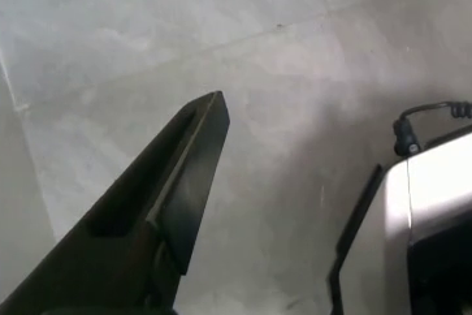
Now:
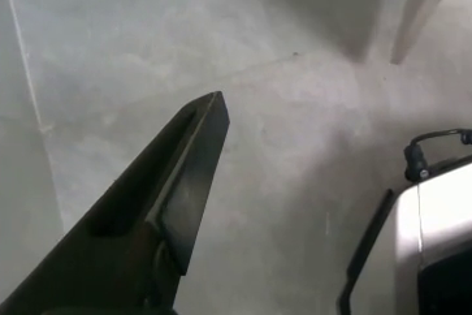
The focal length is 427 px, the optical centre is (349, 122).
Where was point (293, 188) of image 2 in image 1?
[280, 163]
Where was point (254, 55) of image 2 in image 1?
[236, 27]
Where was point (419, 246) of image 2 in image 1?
[408, 222]
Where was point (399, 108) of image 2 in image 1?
[388, 81]
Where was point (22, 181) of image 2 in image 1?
out of view
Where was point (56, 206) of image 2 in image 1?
[37, 186]
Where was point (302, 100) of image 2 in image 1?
[288, 74]
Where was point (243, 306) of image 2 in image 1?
[234, 282]
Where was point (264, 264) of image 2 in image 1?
[253, 241]
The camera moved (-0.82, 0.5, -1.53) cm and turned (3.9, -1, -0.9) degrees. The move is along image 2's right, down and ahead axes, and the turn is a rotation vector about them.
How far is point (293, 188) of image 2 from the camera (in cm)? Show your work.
In image 1: (280, 163)
Lens distortion: small
Without the rotation = (280, 163) rotated by (-3.9, 1, 0.9) degrees = (286, 191)
Shift in x = 286 - 293 = -7 px, too small to triangulate
Depth by eye ≈ 71.8 cm
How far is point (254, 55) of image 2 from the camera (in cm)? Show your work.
In image 1: (236, 27)
Lens distortion: small
Without the rotation = (236, 27) rotated by (-3.9, 1, 0.9) degrees = (247, 56)
Shift in x = 247 - 254 = -7 px, too small to triangulate
Depth by eye ≈ 74.5 cm
